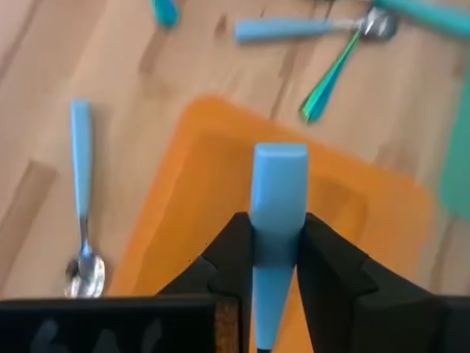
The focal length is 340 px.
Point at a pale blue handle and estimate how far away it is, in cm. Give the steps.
Location: (81, 117)
Edges: (81, 100), (81, 217)
Size in the image = 217 - 100 = 117 px
True size ~ 8.9 cm
Distance from the camera = focal length * true size / size in the image = 340 * 8.9 / 117 = 25.9 cm
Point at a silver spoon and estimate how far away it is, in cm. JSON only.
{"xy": [86, 269], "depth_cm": 25.5}
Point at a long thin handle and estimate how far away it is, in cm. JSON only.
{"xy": [315, 103], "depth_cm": 29.5}
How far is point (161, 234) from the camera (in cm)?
27.1
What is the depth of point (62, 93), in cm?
26.6
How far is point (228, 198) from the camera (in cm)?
28.1
